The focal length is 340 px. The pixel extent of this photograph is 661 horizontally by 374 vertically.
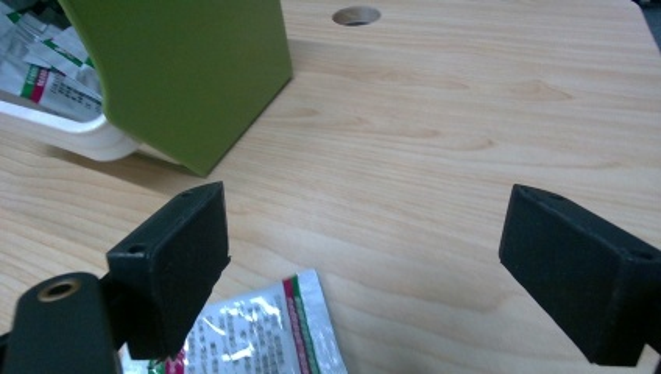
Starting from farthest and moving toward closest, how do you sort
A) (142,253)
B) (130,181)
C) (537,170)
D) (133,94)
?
(130,181) > (537,170) > (133,94) > (142,253)

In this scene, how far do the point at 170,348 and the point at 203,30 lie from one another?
0.160m

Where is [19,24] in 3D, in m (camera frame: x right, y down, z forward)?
(-0.173, -0.091, 0.188)

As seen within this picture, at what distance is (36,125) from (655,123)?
1.096 feet

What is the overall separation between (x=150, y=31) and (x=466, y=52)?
0.237 meters

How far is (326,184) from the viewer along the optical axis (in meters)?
0.195

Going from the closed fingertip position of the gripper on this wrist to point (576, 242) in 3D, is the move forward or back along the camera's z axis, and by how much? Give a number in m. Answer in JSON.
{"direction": "back", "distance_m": 0.042}

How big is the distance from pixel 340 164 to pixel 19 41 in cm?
17.9

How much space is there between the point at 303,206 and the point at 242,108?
8.3 cm

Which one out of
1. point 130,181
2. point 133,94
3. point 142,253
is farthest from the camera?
point 130,181

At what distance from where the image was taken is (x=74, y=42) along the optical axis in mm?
162

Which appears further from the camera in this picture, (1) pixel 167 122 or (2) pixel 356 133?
(2) pixel 356 133

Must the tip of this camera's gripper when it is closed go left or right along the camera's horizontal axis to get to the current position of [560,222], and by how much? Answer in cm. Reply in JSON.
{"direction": "right", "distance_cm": 4.2}

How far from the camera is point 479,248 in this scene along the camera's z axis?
160 mm

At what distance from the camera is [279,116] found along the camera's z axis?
0.243 meters

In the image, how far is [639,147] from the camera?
19.3 centimetres

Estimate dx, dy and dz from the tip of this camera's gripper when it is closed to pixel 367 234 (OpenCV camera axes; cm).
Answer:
(1.0, 1.8, 5.8)

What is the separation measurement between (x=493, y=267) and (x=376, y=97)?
0.145 meters

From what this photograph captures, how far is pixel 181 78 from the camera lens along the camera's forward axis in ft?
0.557

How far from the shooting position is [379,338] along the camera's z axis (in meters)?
0.137

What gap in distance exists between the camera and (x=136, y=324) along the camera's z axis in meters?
0.064

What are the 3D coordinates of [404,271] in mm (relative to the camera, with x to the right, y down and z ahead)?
(34, 39, 155)

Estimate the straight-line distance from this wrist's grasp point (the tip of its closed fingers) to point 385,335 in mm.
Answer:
62

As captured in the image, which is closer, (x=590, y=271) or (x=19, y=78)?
(x=590, y=271)

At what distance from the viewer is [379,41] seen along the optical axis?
1.001ft

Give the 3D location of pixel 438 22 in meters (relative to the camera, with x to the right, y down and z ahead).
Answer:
(0.104, -0.156, 0.321)

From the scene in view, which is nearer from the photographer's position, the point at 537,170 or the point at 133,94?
the point at 133,94
